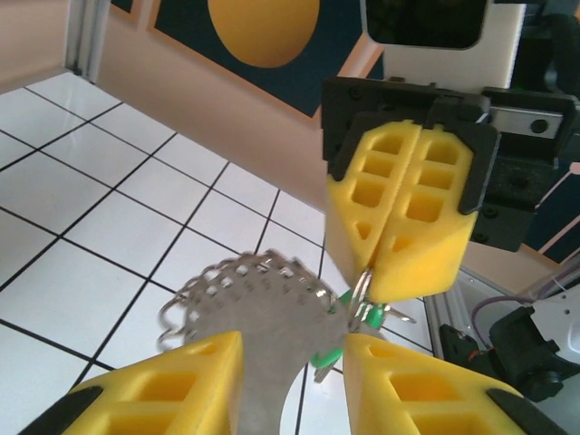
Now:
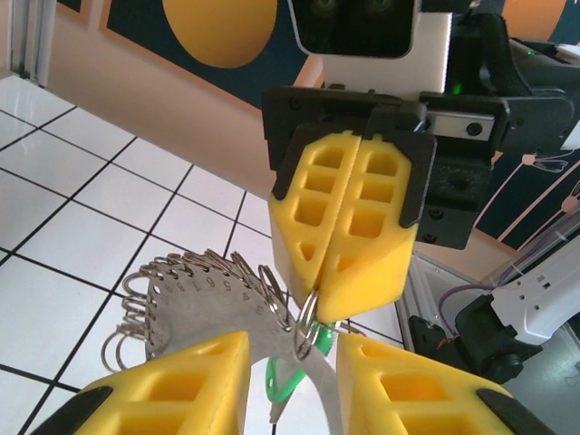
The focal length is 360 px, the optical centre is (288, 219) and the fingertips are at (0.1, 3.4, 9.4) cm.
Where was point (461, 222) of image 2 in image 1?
[517, 222]
